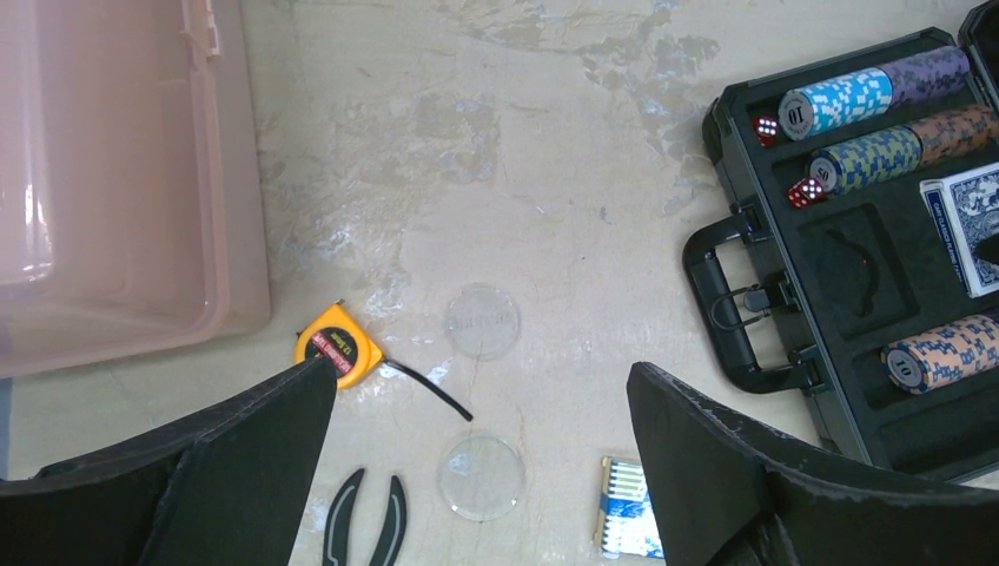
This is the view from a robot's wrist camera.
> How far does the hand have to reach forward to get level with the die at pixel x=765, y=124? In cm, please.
approximately 28.1 centimeters
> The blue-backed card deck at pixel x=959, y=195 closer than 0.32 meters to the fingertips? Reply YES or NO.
NO
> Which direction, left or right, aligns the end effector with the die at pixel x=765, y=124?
right
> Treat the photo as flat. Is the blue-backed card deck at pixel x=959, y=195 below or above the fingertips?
above
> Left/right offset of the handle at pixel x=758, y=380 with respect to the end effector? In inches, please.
right: 8.0 inches
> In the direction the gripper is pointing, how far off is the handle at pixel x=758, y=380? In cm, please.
approximately 12.7 centimeters
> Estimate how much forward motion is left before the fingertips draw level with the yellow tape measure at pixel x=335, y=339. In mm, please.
approximately 147 millimeters
